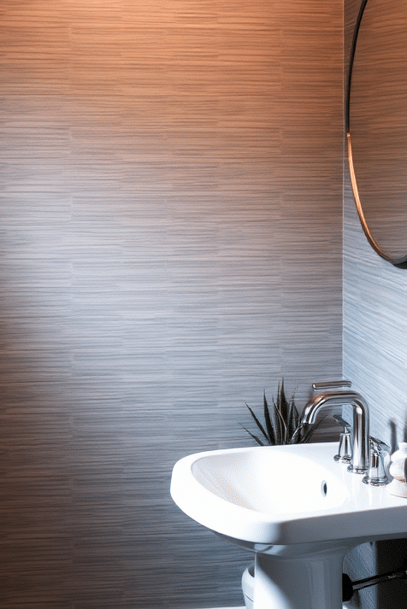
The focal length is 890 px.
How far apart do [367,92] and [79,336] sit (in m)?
1.07

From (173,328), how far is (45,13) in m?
0.99

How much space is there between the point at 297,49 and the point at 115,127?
596 millimetres

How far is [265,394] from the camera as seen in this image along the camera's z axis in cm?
270

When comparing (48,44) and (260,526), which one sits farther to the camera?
(48,44)

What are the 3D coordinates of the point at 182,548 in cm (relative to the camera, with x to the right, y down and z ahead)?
(-6, 73, 271)

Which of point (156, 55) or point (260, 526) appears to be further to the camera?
point (156, 55)

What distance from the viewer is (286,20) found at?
8.55 feet

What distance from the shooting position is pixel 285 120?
2634 millimetres

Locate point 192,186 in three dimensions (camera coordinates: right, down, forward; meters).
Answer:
(-0.03, -0.35, 2.61)

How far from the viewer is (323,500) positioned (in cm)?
225

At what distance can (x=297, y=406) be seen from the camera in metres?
2.72

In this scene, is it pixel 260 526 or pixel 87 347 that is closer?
pixel 260 526

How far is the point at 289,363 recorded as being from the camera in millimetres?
2713

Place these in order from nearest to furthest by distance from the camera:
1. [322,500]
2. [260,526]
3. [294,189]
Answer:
1. [260,526]
2. [322,500]
3. [294,189]

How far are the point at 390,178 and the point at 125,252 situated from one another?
803 mm

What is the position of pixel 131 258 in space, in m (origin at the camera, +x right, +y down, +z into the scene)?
(-0.21, -0.14, 2.60)

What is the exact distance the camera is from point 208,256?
2637 millimetres

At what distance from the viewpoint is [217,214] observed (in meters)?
2.63

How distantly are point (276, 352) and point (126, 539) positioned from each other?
0.71 m

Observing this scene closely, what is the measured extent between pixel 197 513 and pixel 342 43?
145cm

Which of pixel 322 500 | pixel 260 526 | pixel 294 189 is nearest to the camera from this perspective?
pixel 260 526

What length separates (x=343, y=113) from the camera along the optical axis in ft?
8.72
